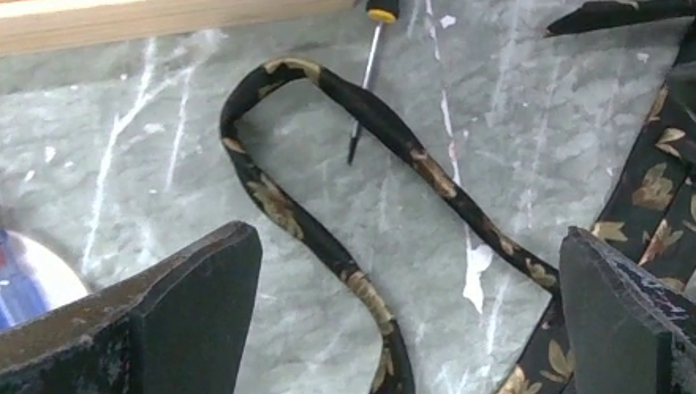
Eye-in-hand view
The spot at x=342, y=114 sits 34.8 cm from the camera.
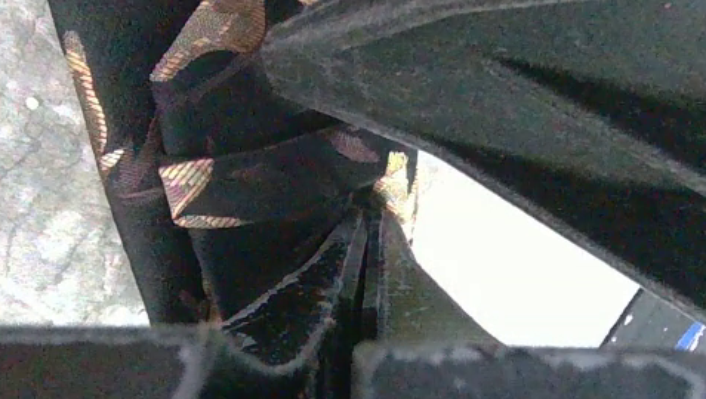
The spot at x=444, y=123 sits 8.5 cm from the camera.
